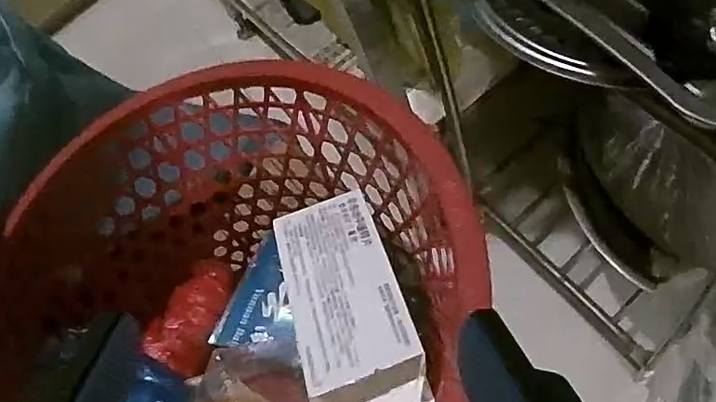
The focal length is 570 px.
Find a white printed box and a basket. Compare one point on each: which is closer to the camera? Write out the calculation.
White printed box: at (353, 308), depth ~ 21.9 cm
Basket: at (191, 111), depth ~ 28.9 cm
Compare the depths: 21.9 < 28.9
Closer: white printed box
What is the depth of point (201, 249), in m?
0.341
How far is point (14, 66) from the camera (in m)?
0.316
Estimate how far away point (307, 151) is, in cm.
29.3
